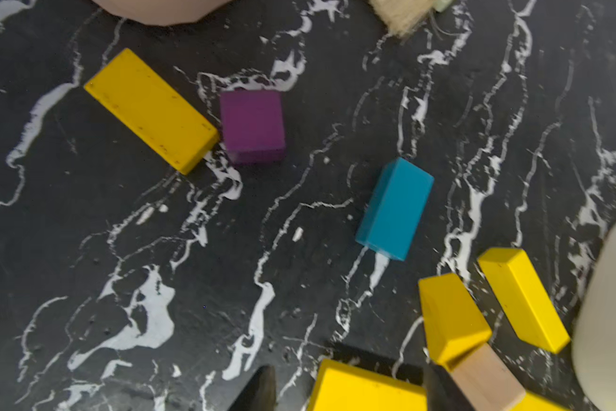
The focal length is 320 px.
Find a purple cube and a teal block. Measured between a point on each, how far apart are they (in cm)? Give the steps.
Purple cube: pixel (251, 125), depth ≈ 16.0 cm
Teal block: pixel (395, 210), depth ≈ 17.8 cm
Difference across the image ≈ 8.5 cm
Depth difference = 17.8 - 16.0 = 1.8 cm
Total distance = sqrt(difference across the image^2 + depth difference^2) = sqrt(8.5^2 + 1.8^2) = 8.7 cm
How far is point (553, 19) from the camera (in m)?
0.25
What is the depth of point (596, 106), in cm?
25.3
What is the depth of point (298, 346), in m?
0.18
